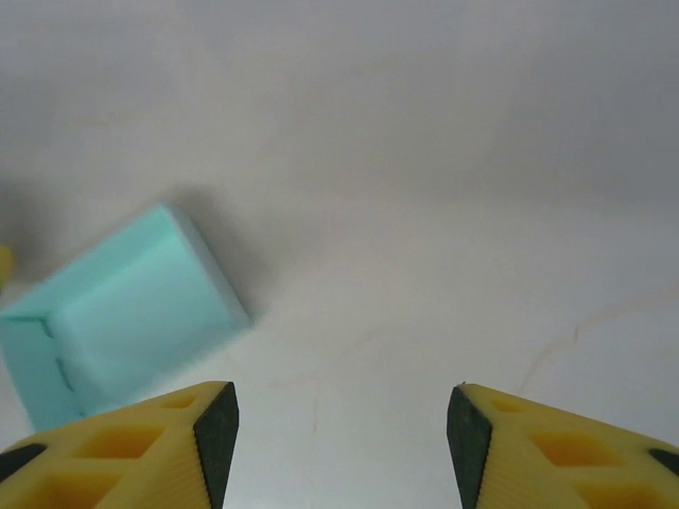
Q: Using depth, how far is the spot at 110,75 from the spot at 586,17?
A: 40 cm
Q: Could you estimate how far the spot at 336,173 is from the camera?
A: 32 cm
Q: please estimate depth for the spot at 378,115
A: 33 cm
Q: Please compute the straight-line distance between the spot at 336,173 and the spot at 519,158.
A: 14 cm
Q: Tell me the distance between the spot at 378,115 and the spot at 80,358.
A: 30 cm
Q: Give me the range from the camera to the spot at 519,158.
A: 31 cm
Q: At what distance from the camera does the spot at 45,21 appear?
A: 38 cm
